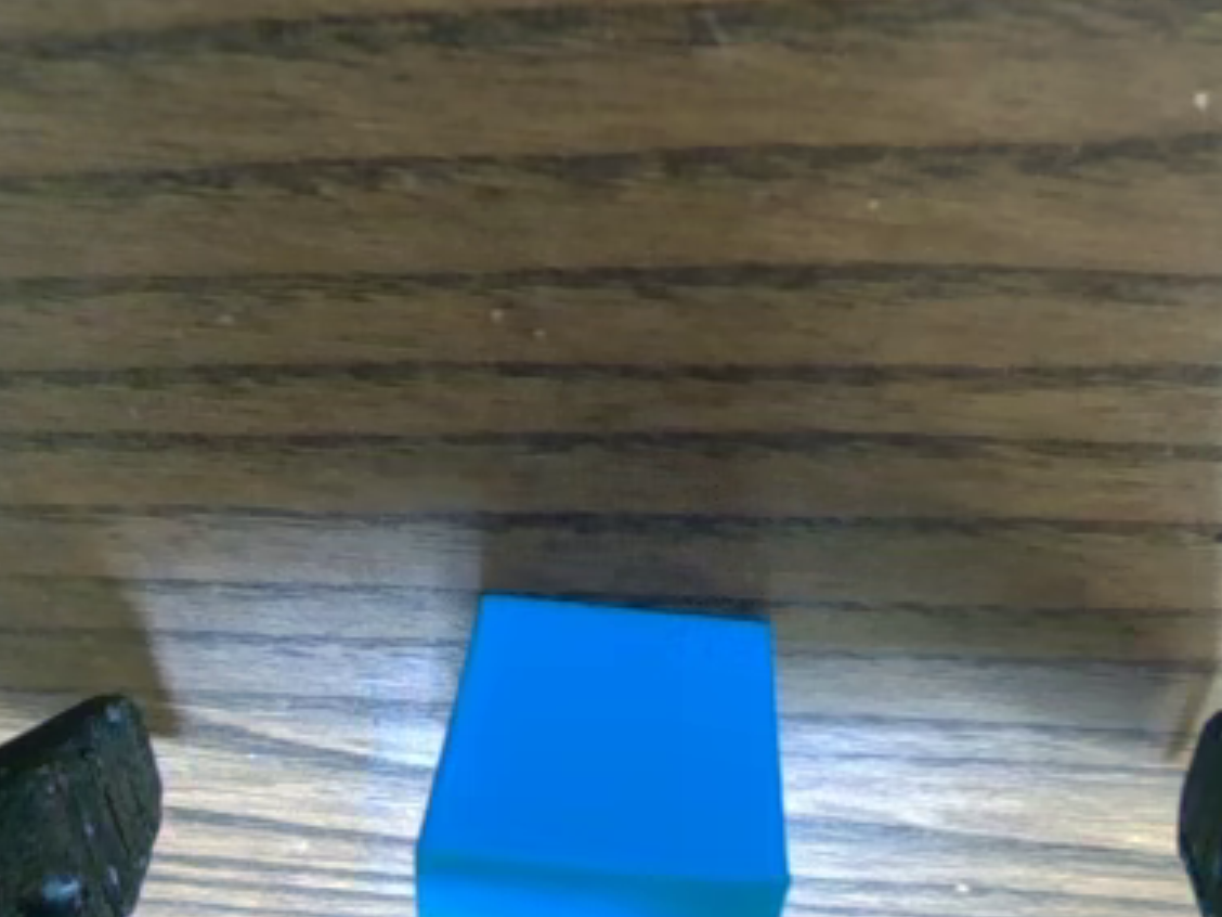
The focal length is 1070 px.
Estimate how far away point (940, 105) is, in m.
0.07
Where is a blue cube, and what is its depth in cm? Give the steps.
Pixel: (606, 853)
Edges: (433, 799), (781, 799)
Apparent size = 781 − 433 = 348 px
True size ≈ 2.5 cm
Distance from the camera = focal length × true size / apparent size = 1070 × 2.5 / 348 = 7.7 cm
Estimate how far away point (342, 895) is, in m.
0.12
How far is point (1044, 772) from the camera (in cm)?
10.5
